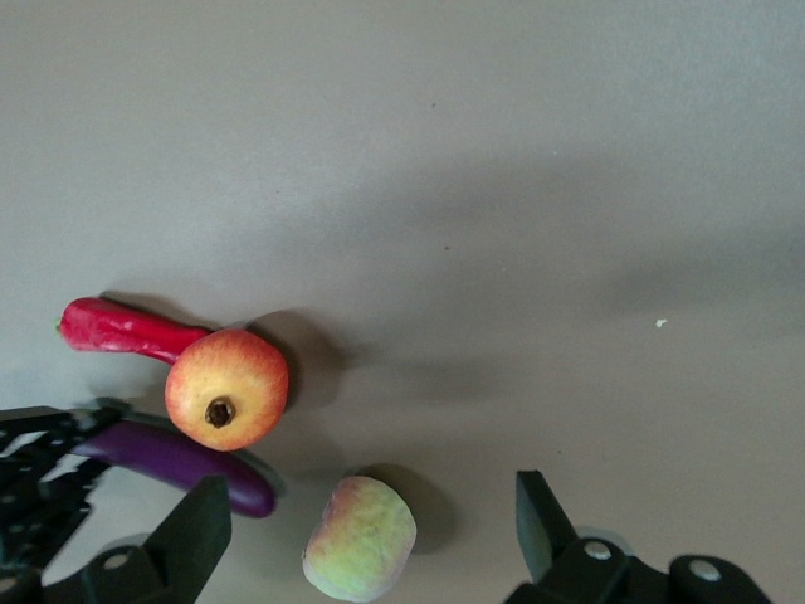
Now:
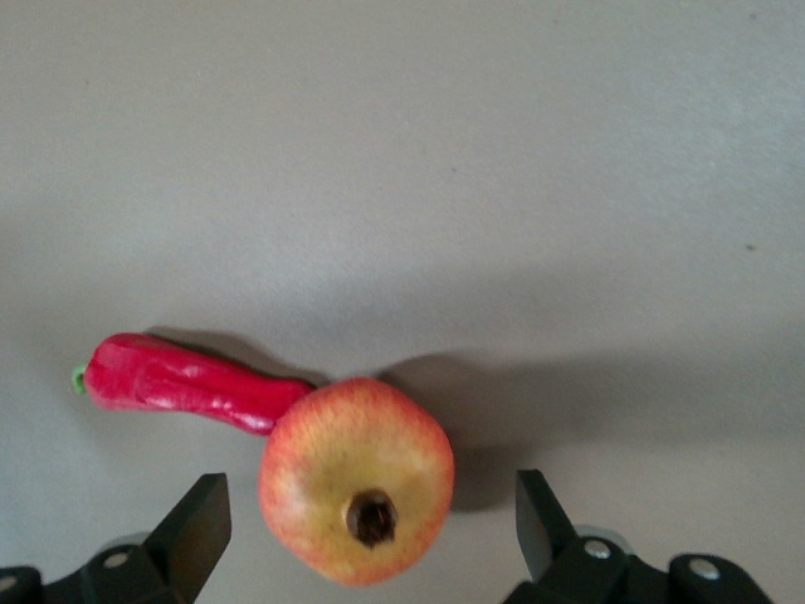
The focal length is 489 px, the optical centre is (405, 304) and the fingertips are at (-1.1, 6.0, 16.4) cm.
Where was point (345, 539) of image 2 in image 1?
[207, 424]
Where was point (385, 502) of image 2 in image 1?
[224, 403]
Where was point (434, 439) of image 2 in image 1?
[266, 367]
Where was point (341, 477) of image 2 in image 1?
[203, 391]
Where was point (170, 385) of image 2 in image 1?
[115, 335]
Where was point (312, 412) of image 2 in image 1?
[189, 354]
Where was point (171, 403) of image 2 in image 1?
[116, 346]
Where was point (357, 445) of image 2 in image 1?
[212, 373]
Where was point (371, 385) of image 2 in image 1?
[229, 335]
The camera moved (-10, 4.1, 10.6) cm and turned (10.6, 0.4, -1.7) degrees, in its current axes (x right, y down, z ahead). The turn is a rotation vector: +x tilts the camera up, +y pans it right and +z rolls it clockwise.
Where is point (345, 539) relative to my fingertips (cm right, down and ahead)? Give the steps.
Same point in image 1: (207, 424)
Lens distortion: small
Corrected for the turn = (207, 424) rotated by (-10.6, -0.4, 1.7) degrees = (185, 520)
Parallax in x = 185 - 345 = -160 px
Pixels from centre = 185 - 405 = -220 px
Depth = (focal length * move right - pixels from centre * move ahead) / parallax = (489 * (-10) - (-220) * 10.6) / (-160) = (-4890 - (-2332)) / (-160) = -2558 / (-160) = 16.0 cm
Right of the camera = (x - centre x) * depth / focal length = (345 - 405) * 16.0 / 489 = -2.0 cm
Down from the camera = (y - centre y) * depth / focal length = (539 - 304) * 16.0 / 489 = 7.7 cm
From the fingertips = (right, down, depth) - fingertips = (-2.0, 7.7, 16.0) - (-1.1, 6.0, 16.4) = (-0.9, 1.7, -0.4) cm
Would the fingertips close on that exact spot? maybe
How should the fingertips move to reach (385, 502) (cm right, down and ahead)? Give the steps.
Same point in image 1: (224, 403)
Lens distortion: small
Corrected for the turn = (224, 403) rotated by (-10.6, -0.4, 1.7) degrees = (205, 496)
Parallax in x = 205 - 385 = -180 px
Pixels from centre = 205 - 405 = -200 px
Depth = (focal length * move right - pixels from centre * move ahead) / parallax = (489 * (-10) - (-200) * 10.6) / (-180) = (-4890 - (-2120)) / (-180) = -2770 / (-180) = 15.4 cm
Right of the camera = (x - centre x) * depth / focal length = (385 - 405) * 15.4 / 489 = -0.6 cm
Down from the camera = (y - centre y) * depth / focal length = (502 - 304) * 15.4 / 489 = 6.2 cm
From the fingertips = (right, down, depth) - fingertips = (-0.6, 6.2, 15.4) - (-1.1, 6.0, 16.4) = (0.5, 0.2, -1.0) cm
Would the fingertips close on that exact spot? yes
